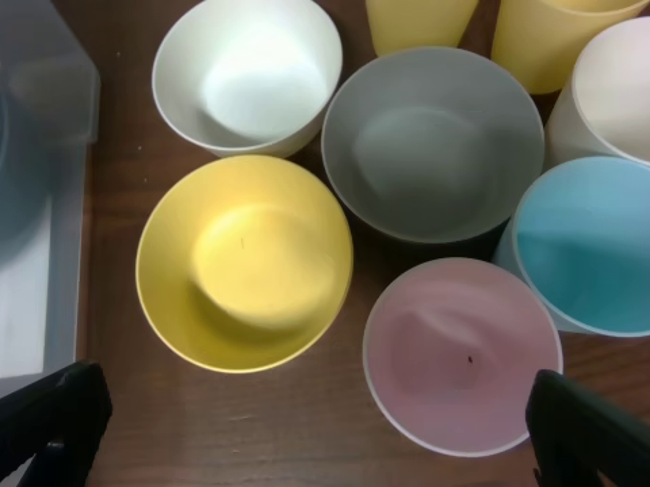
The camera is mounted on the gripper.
Which of the two, the light blue cup at (608, 248) or the pink cup at (461, 338), is closer to the fingers of the gripper?
Between the light blue cup at (608, 248) and the pink cup at (461, 338), my fingertips are closest to the pink cup.

Lateral offset, tool tip to the yellow bowl at (244, 263)?
Seen from the wrist camera, the yellow bowl at (244, 263) is offset from the fingertips by 4.4 cm to the left.

The gripper needs to line up with the white cup at (248, 65); what side-to-side move does that take?
The lateral shift required before the jaws line up with the white cup at (248, 65) is 4.7 cm to the left.

Along the approach axis only, how far from the fingertips to the white cup at (248, 65)?
The gripper's remaining advance to be level with the white cup at (248, 65) is 26.9 cm.

how far in front of the tool tip is the yellow bowl at (244, 263), along the approach
Depth-wise, along the approach, the yellow bowl at (244, 263) lies in front of the fingers by 17.5 cm.

